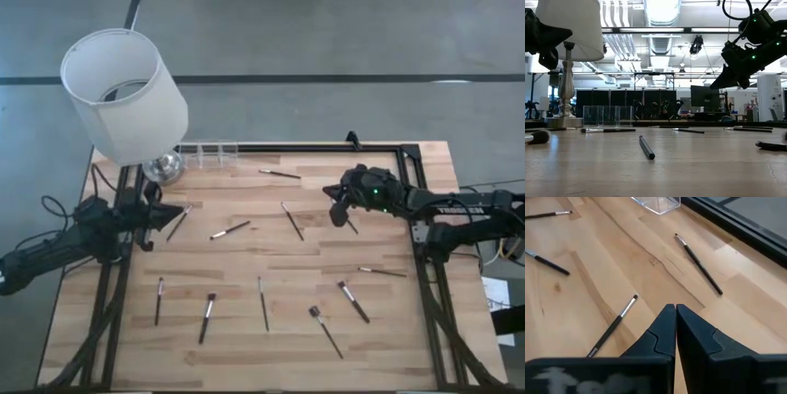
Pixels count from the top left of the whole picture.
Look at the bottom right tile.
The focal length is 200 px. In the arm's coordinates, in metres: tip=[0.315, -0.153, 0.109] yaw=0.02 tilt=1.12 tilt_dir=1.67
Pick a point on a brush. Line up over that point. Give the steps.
Brush: at (610, 329)
Going straight down, the gripper lands at: (687, 382)
Gap right in the image ≈ -0.086 m
Gap up in the image ≈ 0.059 m
Image right, in the arm's axes = (cos(yaw), sin(yaw)) = (cos(0.02), sin(0.02)) = (1.000, 0.020)
Image up, in the arm's axes = (-sin(yaw), cos(yaw)) = (-0.020, 1.000)
Move = gap right · image right + gap up · image up = -0.086 · (1.000, 0.020) + 0.059 · (-0.020, 1.000) = (-0.087, 0.057) m
Target = tip + move = (0.315, -0.153) + (-0.087, 0.057) = (0.228, -0.096) m
Distance to move = √((-0.087)² + 0.057²) = 0.104 m
Already lined up (within 0.02 m)? 0.104 ≥ 0.02, so no
